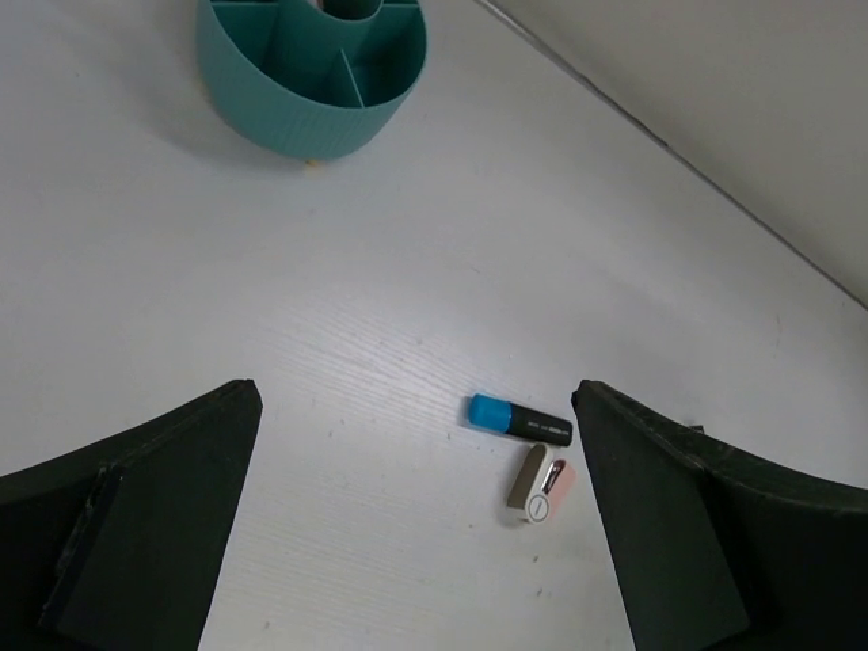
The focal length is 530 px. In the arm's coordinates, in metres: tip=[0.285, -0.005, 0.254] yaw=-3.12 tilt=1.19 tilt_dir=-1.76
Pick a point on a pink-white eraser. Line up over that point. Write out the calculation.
Pink-white eraser: at (543, 486)
Going straight down, the gripper lands at: (262, 437)
Gap right in the picture ≈ 0.221 m
Gap up in the picture ≈ -0.036 m
Picture right, in the arm's axes = (cos(yaw), sin(yaw)) = (cos(-3.12), sin(-3.12)) = (-1.000, -0.022)
Picture up, in the arm's axes = (-sin(yaw), cos(yaw)) = (0.022, -1.000)
Move = gap right · picture right + gap up · picture up = 0.221 · (-1.000, -0.022) + (-0.036) · (0.022, -1.000) = (-0.222, 0.031) m
New position = tip + move = (0.285, -0.005) + (-0.222, 0.031) = (0.063, 0.026) m
Length of the move = √((-0.222)² + 0.031²) = 0.224 m
Lined up before the move (within 0.02 m)? 0.224 ≥ 0.02, so no
